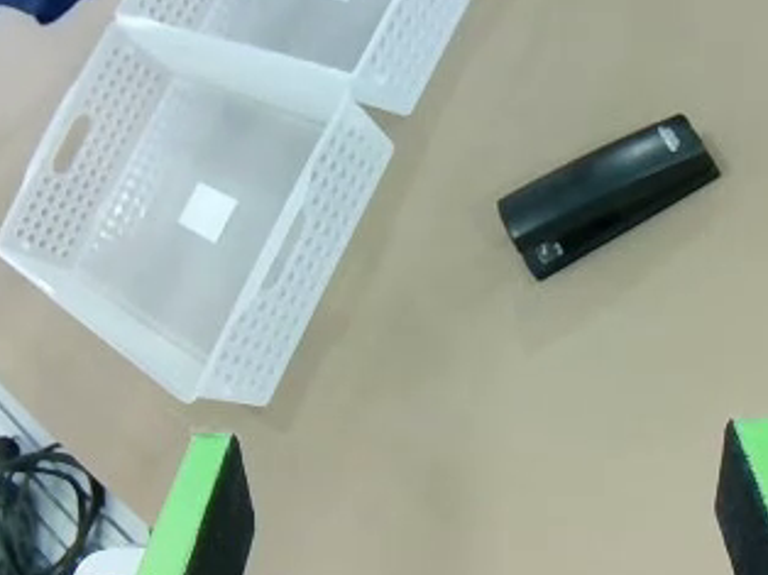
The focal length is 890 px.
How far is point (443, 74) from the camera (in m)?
0.591
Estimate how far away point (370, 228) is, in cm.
57.0
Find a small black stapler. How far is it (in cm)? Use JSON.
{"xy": [598, 196], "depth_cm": 45.6}
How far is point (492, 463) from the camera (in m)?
0.472
